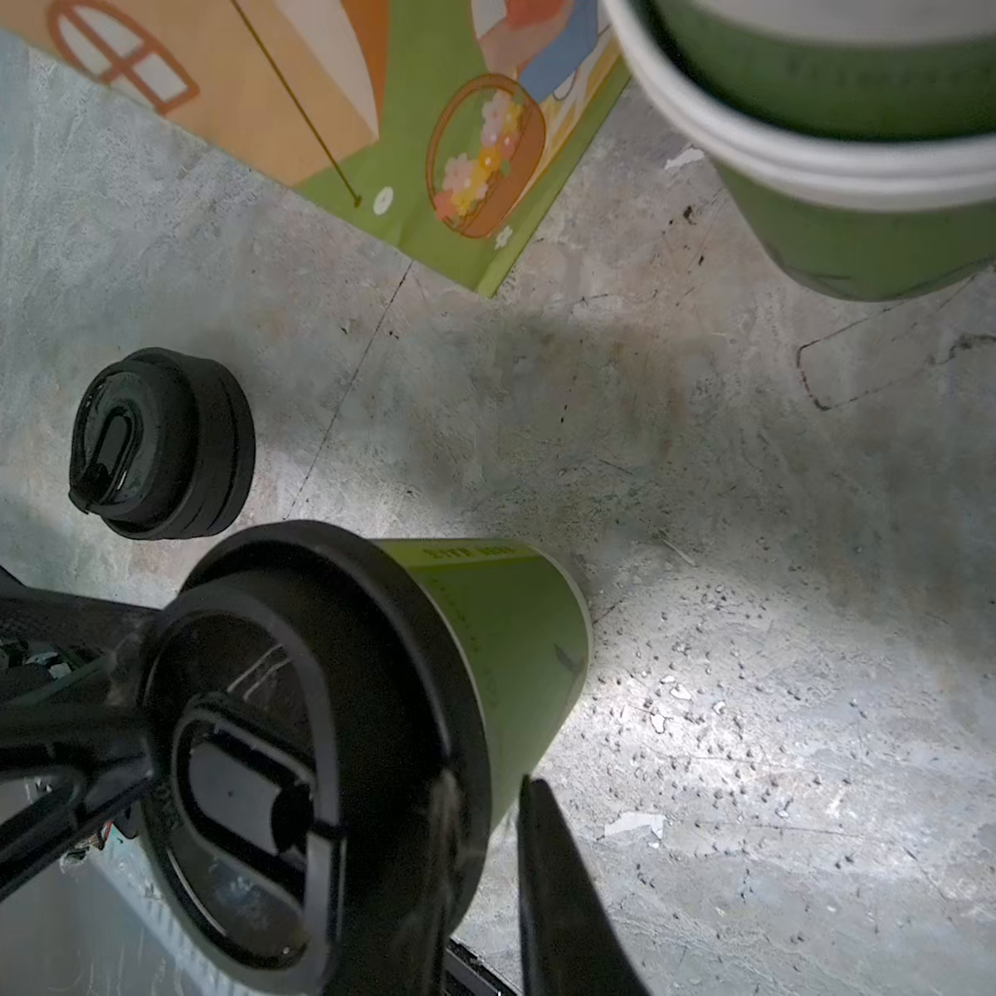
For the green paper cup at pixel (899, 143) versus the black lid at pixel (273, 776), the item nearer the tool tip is the black lid.
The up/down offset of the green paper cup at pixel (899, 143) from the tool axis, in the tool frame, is 9.3 cm up.
